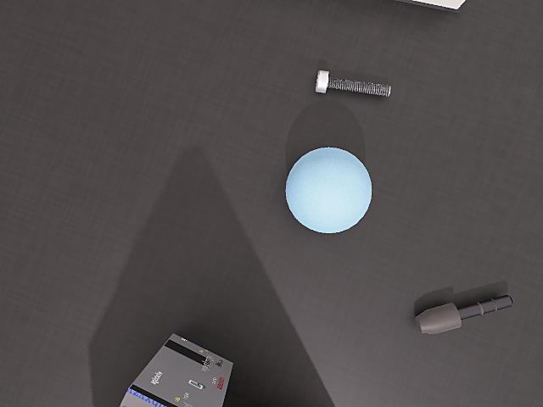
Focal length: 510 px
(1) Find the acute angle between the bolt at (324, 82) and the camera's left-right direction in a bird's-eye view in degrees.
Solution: Around 8 degrees.
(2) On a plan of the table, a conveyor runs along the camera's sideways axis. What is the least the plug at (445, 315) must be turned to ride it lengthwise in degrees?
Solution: Around 15 degrees.
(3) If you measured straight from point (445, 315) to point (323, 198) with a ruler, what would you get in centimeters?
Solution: Around 9.4cm.
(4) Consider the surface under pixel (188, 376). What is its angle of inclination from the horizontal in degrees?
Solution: Around 90 degrees.
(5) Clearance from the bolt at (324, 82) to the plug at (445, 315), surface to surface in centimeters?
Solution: Around 11.5cm.
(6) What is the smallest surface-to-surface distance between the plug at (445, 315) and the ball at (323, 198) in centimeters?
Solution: Around 6.2cm.
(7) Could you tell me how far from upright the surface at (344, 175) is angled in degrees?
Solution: Around 67 degrees.
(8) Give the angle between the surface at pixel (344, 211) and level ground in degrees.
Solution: Around 35 degrees.
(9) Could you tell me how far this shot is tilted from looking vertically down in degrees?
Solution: Around 1 degree.
